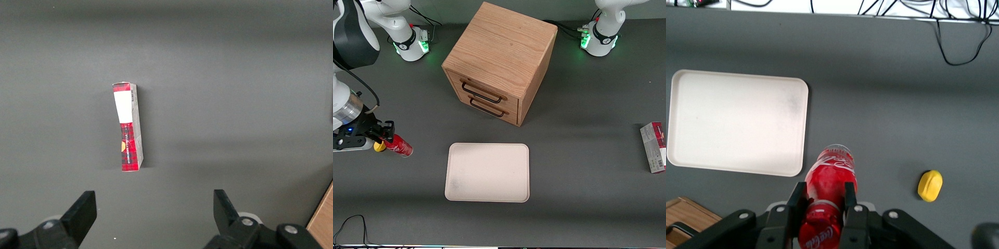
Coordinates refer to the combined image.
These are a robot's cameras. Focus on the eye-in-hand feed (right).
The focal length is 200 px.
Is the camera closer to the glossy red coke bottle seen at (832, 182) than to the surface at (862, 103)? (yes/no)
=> yes
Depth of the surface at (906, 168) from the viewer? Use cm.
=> around 54.9cm
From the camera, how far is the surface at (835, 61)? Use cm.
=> around 55.0cm
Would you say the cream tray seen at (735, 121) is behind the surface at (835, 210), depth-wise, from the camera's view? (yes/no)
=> yes
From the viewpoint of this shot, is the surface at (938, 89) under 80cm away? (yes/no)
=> yes
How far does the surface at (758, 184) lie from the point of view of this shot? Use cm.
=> around 55.7cm
